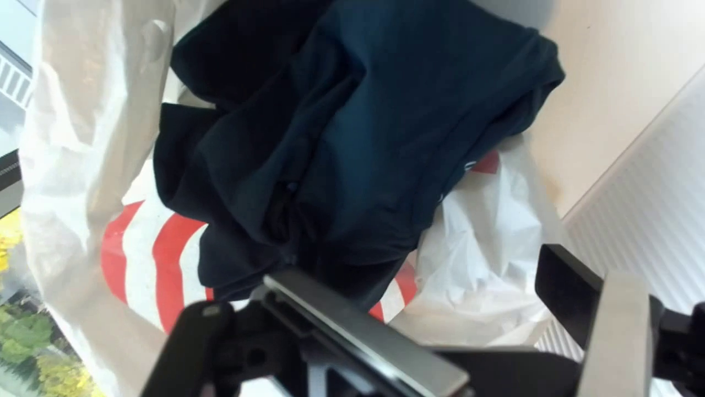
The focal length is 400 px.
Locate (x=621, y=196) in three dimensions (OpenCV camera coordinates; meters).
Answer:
(0.184, -0.003, 0.278)

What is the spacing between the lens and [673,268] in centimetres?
21.5

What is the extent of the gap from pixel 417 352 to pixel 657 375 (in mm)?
47

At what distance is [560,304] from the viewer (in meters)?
0.144

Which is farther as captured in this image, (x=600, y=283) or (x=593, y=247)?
(x=593, y=247)

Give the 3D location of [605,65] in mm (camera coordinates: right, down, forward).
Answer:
(163, -88, 262)

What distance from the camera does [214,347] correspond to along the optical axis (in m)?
0.092

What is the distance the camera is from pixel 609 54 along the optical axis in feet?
0.846

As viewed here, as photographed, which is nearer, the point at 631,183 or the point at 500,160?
the point at 500,160

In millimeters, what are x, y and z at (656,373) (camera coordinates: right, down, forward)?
(60, 34, 81)

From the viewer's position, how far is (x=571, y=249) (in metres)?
0.288

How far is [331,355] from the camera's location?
8.9 centimetres

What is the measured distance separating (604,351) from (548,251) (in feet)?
0.238

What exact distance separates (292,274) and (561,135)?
25.2 centimetres

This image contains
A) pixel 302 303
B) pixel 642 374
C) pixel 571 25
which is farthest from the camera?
pixel 571 25

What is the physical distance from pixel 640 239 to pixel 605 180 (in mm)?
69

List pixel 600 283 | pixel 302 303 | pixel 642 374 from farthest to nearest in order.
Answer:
pixel 600 283 → pixel 302 303 → pixel 642 374

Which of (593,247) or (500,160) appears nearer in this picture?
(500,160)

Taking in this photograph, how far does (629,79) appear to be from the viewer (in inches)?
10.39

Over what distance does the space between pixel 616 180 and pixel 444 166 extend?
0.188 meters

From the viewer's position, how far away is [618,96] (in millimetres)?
271

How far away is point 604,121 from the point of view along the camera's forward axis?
0.281m
